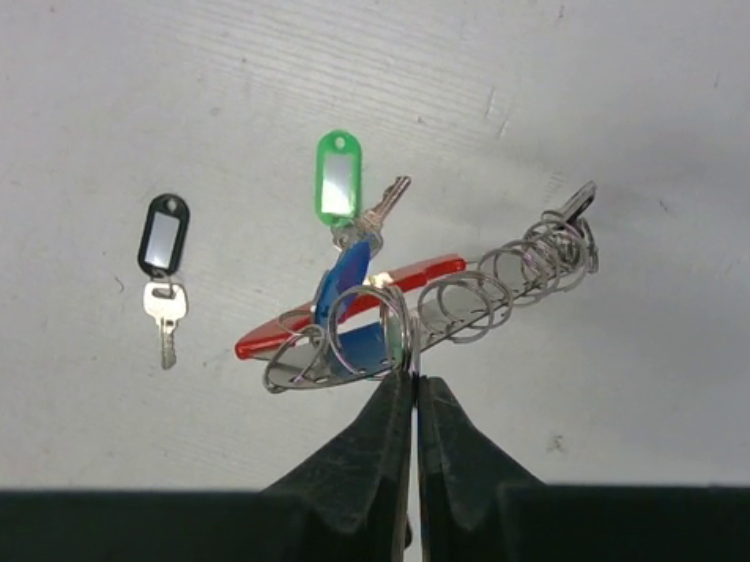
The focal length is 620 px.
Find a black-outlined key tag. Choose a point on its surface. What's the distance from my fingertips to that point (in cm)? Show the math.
Where the fingertips would meet: at (414, 388), depth ~ 14.9 cm
Black-outlined key tag: at (166, 229), depth ~ 34.0 cm
Forward = object depth - fingertip depth = 34.0 - 14.9 = 19.1 cm
Right of the fingertips ~ -14.1 cm
Down from the fingertips ~ -6.3 cm
Total distance = sqrt(forward**2 + right**2 + down**2) = sqrt(19.1**2 + (-14.1)**2 + (-6.3)**2) = 24.6 cm
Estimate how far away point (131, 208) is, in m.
0.343
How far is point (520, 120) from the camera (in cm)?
30.5
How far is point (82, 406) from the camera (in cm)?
38.3
